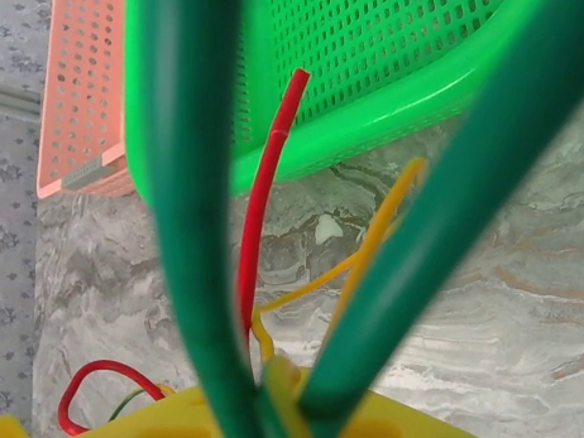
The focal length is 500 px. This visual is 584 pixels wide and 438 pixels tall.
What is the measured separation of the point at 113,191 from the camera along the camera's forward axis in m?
0.471

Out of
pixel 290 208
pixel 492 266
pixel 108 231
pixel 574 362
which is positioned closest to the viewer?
pixel 574 362

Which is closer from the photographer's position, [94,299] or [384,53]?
[384,53]

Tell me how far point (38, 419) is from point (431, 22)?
623mm

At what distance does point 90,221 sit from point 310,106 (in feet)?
1.151

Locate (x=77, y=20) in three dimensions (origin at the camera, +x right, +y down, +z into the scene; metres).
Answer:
(-0.232, -0.215, 0.514)

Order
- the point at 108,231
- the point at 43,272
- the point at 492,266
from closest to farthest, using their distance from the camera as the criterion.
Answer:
1. the point at 492,266
2. the point at 108,231
3. the point at 43,272

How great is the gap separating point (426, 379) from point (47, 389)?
0.513 meters

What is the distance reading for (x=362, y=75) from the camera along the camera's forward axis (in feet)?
0.969

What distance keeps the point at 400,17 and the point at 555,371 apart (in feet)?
0.647

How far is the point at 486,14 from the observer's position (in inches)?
9.72

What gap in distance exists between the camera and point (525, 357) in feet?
0.724

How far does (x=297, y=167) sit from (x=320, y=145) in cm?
1.8

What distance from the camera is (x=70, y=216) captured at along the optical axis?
607 mm

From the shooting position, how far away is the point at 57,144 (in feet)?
1.564

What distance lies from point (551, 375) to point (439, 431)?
17.2 centimetres

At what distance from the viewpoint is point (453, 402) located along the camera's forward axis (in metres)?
0.240

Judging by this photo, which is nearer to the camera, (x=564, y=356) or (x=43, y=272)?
(x=564, y=356)

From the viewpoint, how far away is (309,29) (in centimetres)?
33.4

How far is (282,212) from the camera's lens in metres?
0.338

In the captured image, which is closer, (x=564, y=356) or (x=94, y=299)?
(x=564, y=356)

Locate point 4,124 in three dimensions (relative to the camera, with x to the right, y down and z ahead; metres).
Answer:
(-0.475, -0.157, 0.780)

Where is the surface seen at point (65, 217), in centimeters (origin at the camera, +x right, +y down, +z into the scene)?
(-29.4, -0.2, 62.1)
